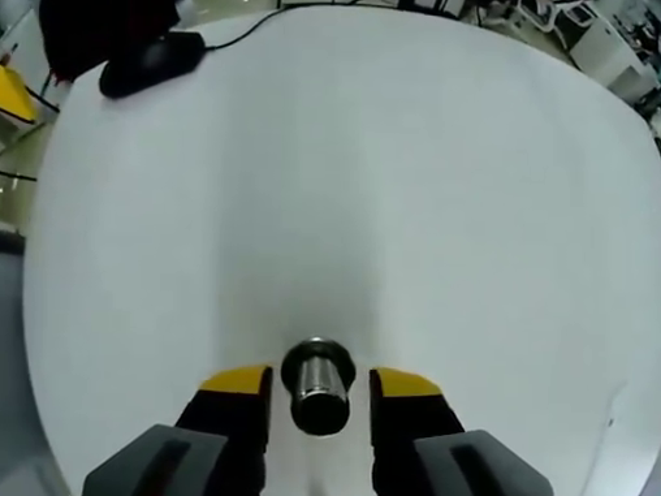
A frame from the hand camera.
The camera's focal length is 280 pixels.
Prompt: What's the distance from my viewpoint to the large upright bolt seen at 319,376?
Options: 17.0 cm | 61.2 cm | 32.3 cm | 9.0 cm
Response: 9.0 cm

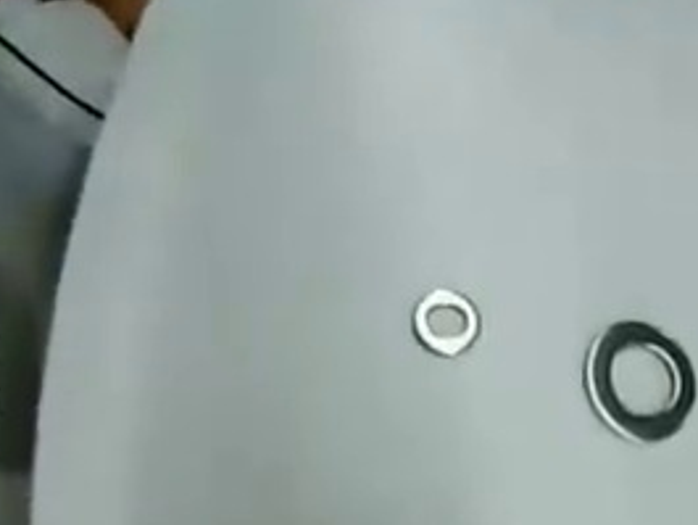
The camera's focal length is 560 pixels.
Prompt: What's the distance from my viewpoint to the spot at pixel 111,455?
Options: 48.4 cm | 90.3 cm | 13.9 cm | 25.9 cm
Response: 13.9 cm

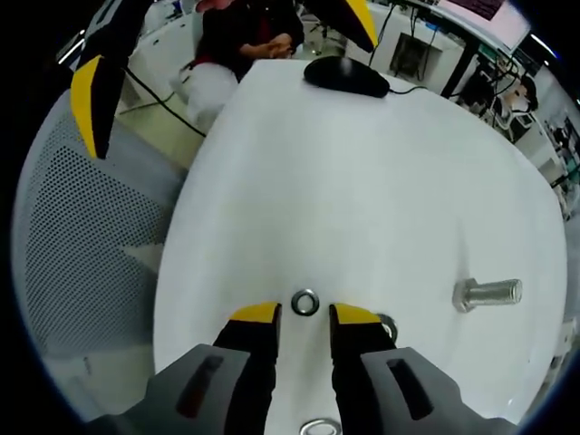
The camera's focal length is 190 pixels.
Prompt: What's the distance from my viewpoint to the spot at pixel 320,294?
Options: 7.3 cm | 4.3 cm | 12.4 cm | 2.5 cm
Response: 12.4 cm

